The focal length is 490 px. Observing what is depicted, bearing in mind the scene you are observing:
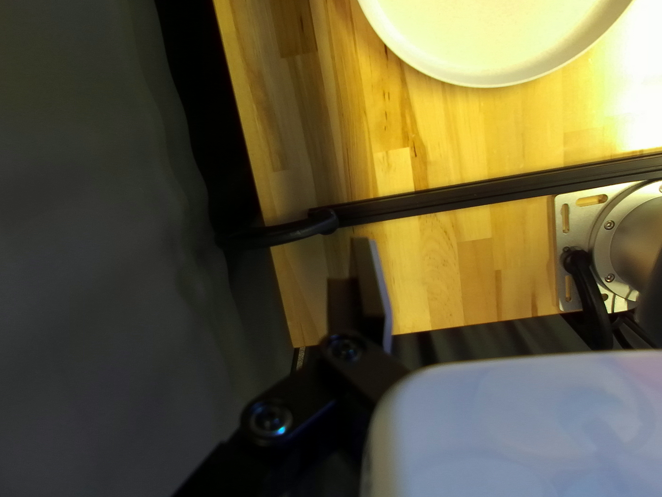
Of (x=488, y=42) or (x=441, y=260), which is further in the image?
(x=441, y=260)

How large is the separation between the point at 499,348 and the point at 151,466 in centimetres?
35.1

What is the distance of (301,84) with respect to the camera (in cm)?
45.6

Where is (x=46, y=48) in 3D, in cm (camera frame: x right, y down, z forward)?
(-21.2, -14.9, 36.1)

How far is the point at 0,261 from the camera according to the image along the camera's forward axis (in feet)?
0.952

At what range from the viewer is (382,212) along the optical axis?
0.486 m

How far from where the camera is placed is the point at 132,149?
1.503 feet

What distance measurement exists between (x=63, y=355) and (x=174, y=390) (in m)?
0.152

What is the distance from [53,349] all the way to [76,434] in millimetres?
62

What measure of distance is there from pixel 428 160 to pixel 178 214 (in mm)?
269

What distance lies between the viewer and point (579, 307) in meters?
0.515

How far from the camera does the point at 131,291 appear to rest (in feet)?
1.386

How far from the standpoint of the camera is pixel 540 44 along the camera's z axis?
1.433ft

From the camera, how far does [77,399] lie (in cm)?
33.6

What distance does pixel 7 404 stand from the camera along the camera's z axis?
0.919ft

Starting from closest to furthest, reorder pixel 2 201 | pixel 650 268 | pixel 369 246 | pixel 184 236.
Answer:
pixel 369 246, pixel 2 201, pixel 650 268, pixel 184 236

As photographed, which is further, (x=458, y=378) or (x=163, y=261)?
(x=163, y=261)

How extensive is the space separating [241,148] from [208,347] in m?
0.233

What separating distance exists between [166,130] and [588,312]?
471 millimetres

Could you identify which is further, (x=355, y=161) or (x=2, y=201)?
(x=355, y=161)

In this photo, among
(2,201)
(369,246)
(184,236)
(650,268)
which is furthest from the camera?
(184,236)

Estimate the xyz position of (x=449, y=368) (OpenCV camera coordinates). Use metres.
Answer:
(0.019, 0.019, 0.079)

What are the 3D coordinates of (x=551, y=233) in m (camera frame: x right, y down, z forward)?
(0.217, -0.015, 0.494)
